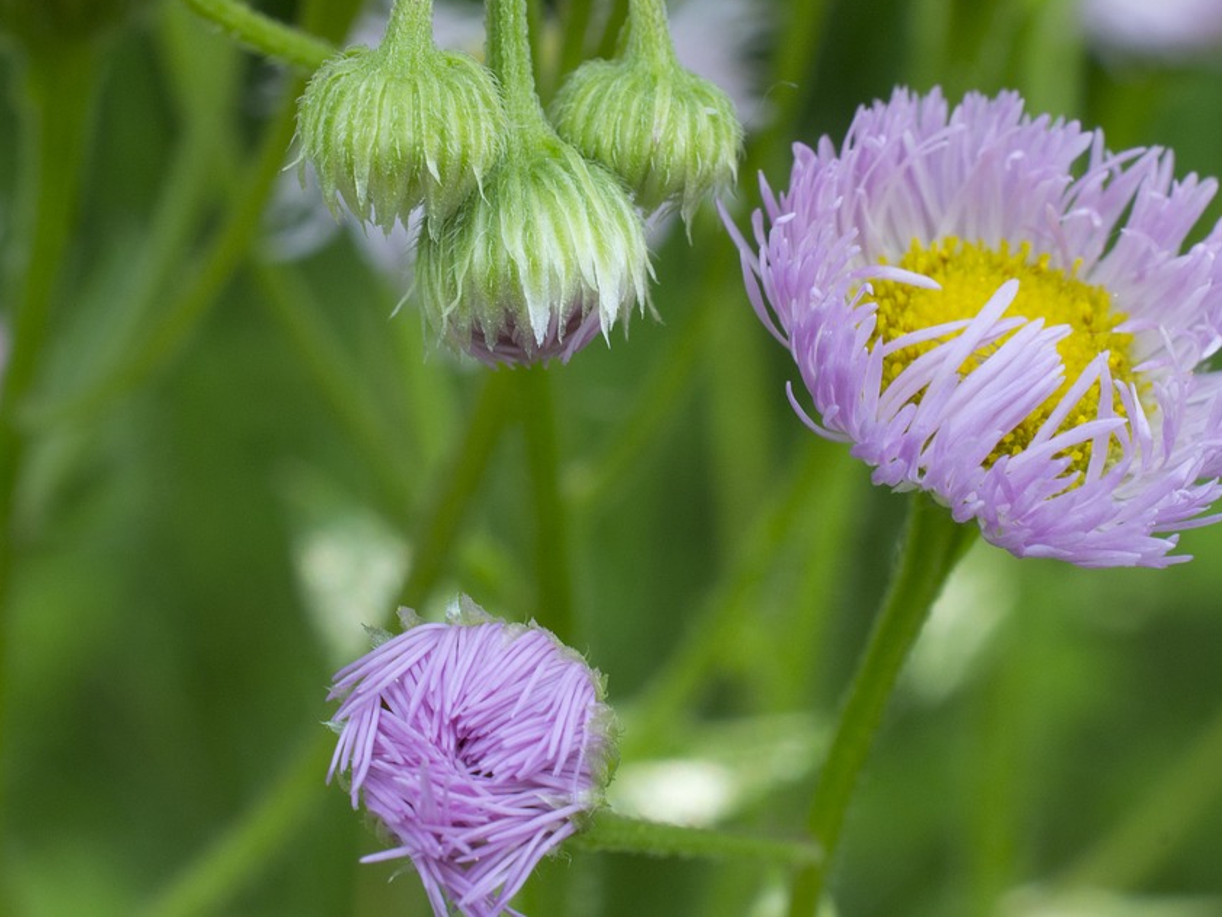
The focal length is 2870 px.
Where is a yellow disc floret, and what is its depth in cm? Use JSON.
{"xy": [1029, 302], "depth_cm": 10.4}
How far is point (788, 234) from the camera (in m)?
0.094
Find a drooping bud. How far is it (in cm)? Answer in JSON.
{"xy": [533, 257], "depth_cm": 9.4}
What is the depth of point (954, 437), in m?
0.094
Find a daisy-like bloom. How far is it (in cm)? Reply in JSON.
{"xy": [1020, 322], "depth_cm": 9.6}
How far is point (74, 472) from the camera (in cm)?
15.2
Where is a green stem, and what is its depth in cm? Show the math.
Position in the image: (877, 681)
Opposite edges: (791, 916), (941, 504)
Size in the image = √((941 − 791)² + (916 − 504)²) = 438 px
True size ≈ 1.6 cm
Depth = focal length × true size ÷ size in the image = 2870 × 1.6 ÷ 438 = 10.5 cm
